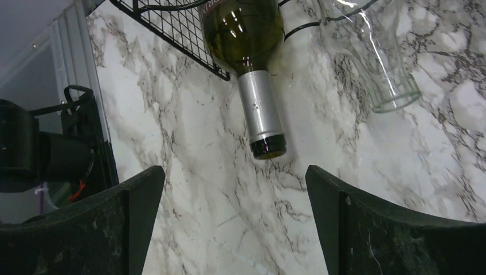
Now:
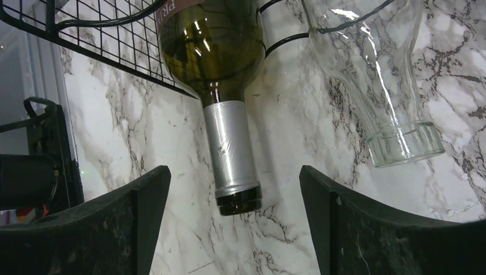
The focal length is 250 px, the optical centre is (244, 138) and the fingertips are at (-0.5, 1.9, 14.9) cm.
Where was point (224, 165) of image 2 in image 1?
[256, 117]
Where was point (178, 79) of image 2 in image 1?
[216, 56]
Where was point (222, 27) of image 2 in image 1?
[253, 15]
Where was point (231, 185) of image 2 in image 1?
[263, 132]
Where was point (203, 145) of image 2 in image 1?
[228, 118]
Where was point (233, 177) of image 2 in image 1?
[263, 126]
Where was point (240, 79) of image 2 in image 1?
[267, 56]
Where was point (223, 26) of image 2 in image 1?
[254, 14]
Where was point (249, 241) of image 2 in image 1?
[271, 193]
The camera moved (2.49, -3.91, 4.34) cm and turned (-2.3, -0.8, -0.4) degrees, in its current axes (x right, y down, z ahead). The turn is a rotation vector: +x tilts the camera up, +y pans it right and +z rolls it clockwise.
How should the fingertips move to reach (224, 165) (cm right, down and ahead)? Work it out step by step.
Same point in image 1: (256, 117)
Lens distortion: small
Corrected for the turn = (256, 117) rotated by (2.3, 0.8, 0.4) degrees = (260, 107)
Shift in y = 107 - 165 = -58 px
Pixels from centre = 107 - 138 = -31 px
Depth = (focal length · move down - pixels from centre · move ahead) / shift = (250 · (-3.91) - (-31) · 4.34) / (-58) = (-977.5 - (-134.54)) / (-58) = -842.96 / (-58) = 14.5 cm
Right of the camera = (x - centre x) · depth / focal length = (224 - 244) · 14.5 / 250 = -1.2 cm
Down from the camera = (y - centre y) · depth / focal length = (165 - 138) · 14.5 / 250 = 1.6 cm
Offset = (right, down, depth) - fingertips = (-1.2, 1.6, 14.5) - (-0.5, 1.9, 14.9) = (-0.7, -0.3, -0.4) cm
Between the fingers? yes
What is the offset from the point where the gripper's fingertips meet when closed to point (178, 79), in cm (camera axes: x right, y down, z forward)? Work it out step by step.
Same point in image 1: (216, 56)
Lens distortion: small
Corrected for the turn = (216, 56) rotated by (2.3, 0.8, 0.4) degrees = (220, 45)
Shift in x = 220 - 178 = 42 px
Pixels from centre = 220 - 244 = -24 px
Depth = (focal length · move right - pixels from centre · move ahead) / shift = (250 · 2.49 - (-24) · 4.34) / 42 = (622.5 - (-104.16)) / 42 = 726.66 / 42 = 17.3 cm
Right of the camera = (x - centre x) · depth / focal length = (178 - 244) · 17.3 / 250 = -4.6 cm
Down from the camera = (y - centre y) · depth / focal length = (79 - 138) · 17.3 / 250 = -4.1 cm
Offset = (right, down, depth) - fingertips = (-4.6, -4.1, 17.3) - (-0.5, 1.9, 14.9) = (-4.1, -6.0, 2.4) cm
Between the fingers? no
